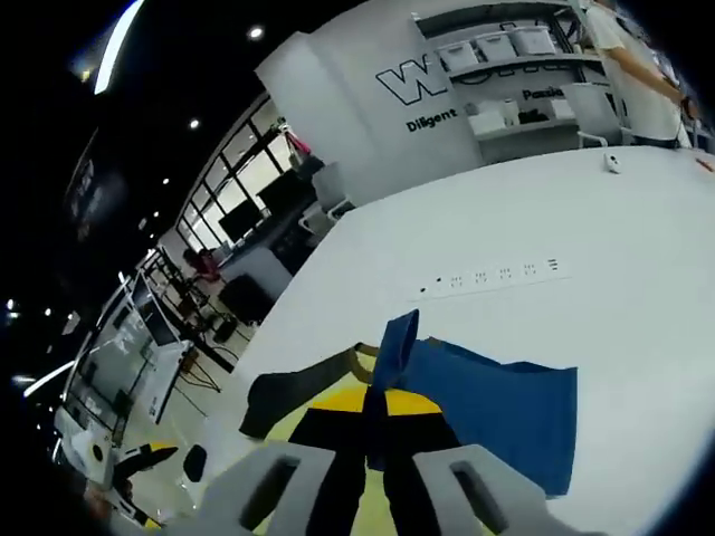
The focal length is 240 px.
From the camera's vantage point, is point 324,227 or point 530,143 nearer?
point 530,143

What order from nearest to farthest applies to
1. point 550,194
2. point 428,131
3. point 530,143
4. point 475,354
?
point 475,354
point 550,194
point 530,143
point 428,131

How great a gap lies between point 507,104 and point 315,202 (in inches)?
81.71

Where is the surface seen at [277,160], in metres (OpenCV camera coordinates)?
(-1.463, -1.862, 3.111)

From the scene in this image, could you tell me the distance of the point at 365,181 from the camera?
239.8 cm

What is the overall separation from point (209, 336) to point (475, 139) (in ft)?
14.786

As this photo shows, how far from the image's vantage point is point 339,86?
1771 millimetres

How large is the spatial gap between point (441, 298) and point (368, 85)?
8.145ft

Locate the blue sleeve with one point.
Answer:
[493, 408]

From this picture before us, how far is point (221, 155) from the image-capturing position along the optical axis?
3.209m

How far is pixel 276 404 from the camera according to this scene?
1.096 feet

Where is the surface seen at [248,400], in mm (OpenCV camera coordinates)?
(-235, 230, 362)

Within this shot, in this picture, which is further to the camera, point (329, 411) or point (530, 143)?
point (530, 143)

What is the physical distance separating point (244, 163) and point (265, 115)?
0.997 meters

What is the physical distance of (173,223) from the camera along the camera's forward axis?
457.0cm

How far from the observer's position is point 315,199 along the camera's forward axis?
2.439 metres

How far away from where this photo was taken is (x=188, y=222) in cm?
465.8

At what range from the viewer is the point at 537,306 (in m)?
0.256
